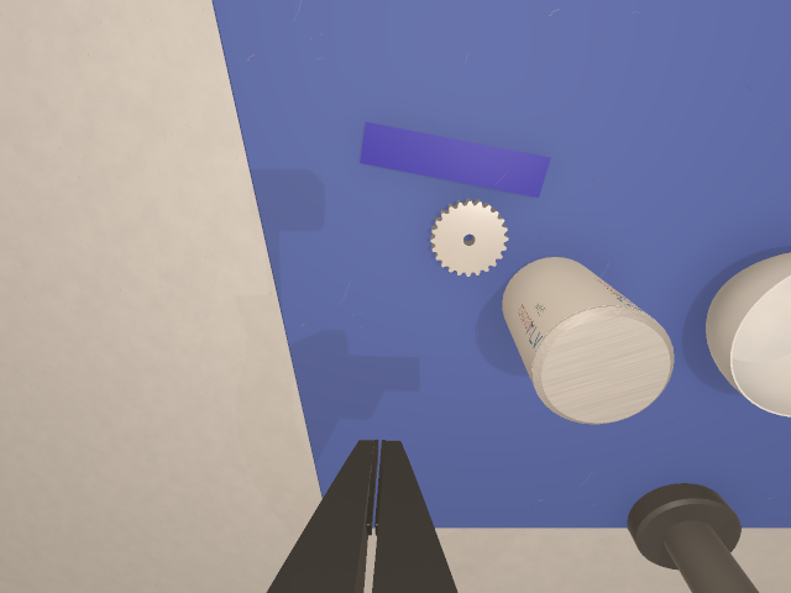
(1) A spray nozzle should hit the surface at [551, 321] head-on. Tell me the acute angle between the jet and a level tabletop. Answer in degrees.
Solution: 1°
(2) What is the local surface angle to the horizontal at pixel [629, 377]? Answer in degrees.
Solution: 0°
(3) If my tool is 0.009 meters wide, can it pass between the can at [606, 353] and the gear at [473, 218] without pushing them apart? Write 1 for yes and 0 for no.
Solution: 1
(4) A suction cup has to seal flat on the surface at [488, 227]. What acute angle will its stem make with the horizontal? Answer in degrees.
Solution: 90°
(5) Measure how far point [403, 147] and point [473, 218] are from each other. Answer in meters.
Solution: 0.070 meters
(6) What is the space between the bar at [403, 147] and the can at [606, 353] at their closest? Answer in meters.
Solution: 0.046 meters
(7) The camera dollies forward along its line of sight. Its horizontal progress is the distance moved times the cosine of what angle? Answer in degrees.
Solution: 69°
